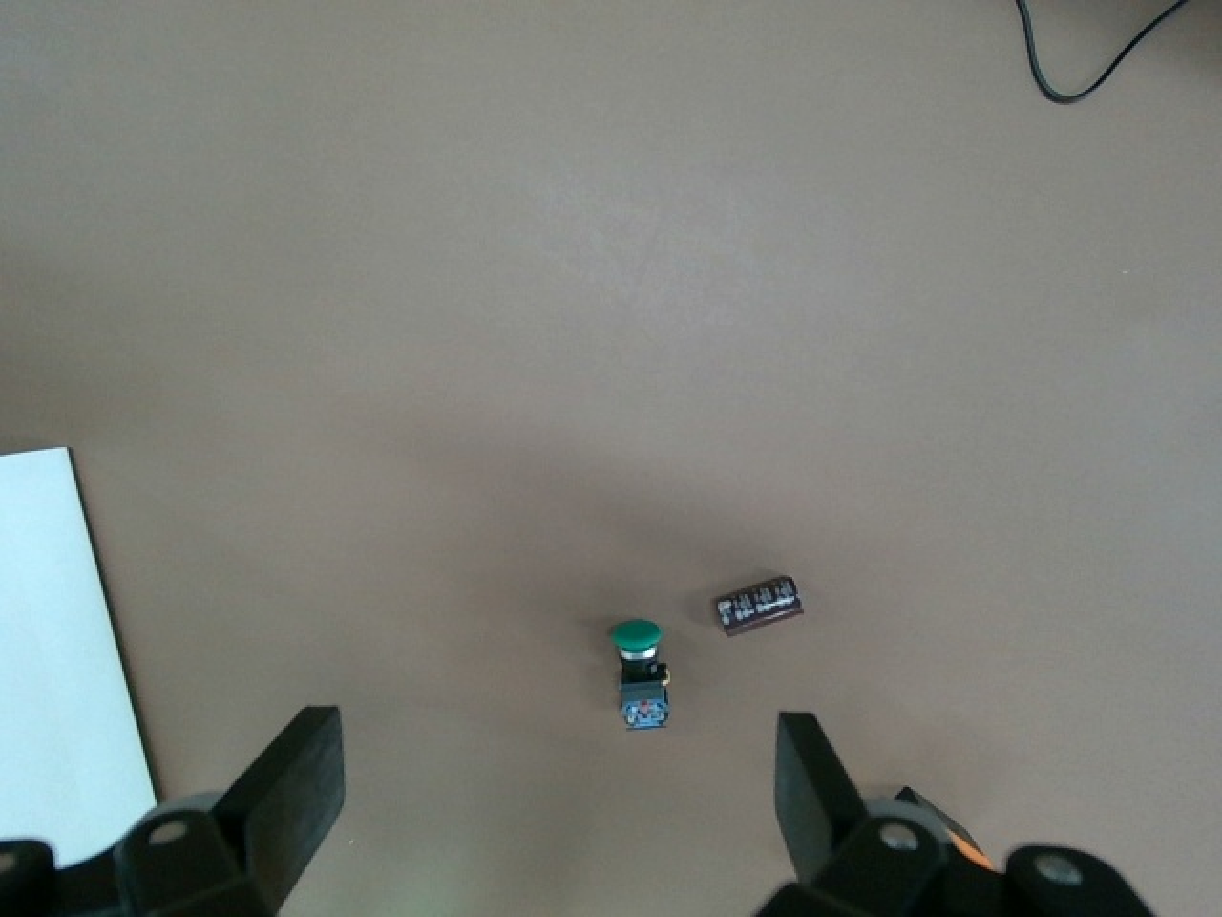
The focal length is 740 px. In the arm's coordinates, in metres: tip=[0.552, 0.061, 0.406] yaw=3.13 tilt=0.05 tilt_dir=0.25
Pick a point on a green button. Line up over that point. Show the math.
Green button: pixel (638, 635)
Spot straight below the gripper: (620, 470)
Gap right in the picture ≈ 0.012 m
Gap up in the picture ≈ -0.124 m
Picture right, in the arm's axes = (cos(yaw), sin(yaw)) = (cos(3.13), sin(3.13)) = (-1.000, 0.012)
Picture up, in the arm's axes = (-sin(yaw), cos(yaw)) = (-0.012, -1.000)
Move = gap right × picture right + gap up × picture up = 0.012 × (-1.000, 0.012) + (-0.124) × (-0.012, -1.000) = (-0.011, 0.124) m
Target = tip + move = (0.552, 0.061) + (-0.011, 0.124) = (0.541, 0.185) m
Distance to move = √((-0.011)² + 0.124²) = 0.124 m
Lined up to begin with (within 0.02 m)? 0.124 ≥ 0.02, so no
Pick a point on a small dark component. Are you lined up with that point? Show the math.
Small dark component: pixel (774, 600)
Spot straight below the gripper: (620, 470)
Gap right in the picture ≈ 0.115 m
Gap up in the picture ≈ -0.097 m
Picture right, in the arm's axes = (cos(yaw), sin(yaw)) = (cos(3.13), sin(3.13)) = (-1.000, 0.012)
Picture up, in the arm's axes = (-sin(yaw), cos(yaw)) = (-0.012, -1.000)
Move = gap right × picture right + gap up × picture up = 0.115 × (-1.000, 0.012) + (-0.097) × (-0.012, -1.000) = (-0.114, 0.098) m
Target = tip + move = (0.552, 0.061) + (-0.114, 0.098) = (0.438, 0.159) m
Distance to move = √((-0.114)² + 0.098²) = 0.150 m
Lined up (within 0.02 m)? 0.150 ≥ 0.02, so no
